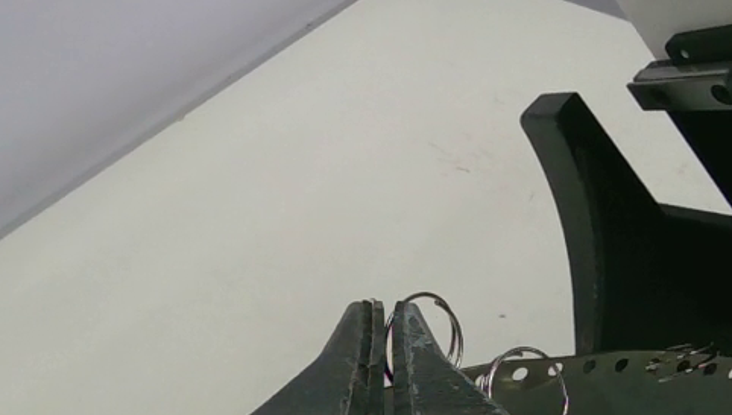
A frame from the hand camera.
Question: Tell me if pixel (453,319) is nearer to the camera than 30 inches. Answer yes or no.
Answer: Yes.

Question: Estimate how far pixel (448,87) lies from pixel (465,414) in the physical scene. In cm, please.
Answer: 62.0

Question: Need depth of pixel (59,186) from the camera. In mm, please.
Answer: 662

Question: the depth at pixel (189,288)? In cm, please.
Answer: 54.9

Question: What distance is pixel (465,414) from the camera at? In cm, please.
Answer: 8.2

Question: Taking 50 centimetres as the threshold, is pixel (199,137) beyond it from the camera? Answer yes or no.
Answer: Yes.

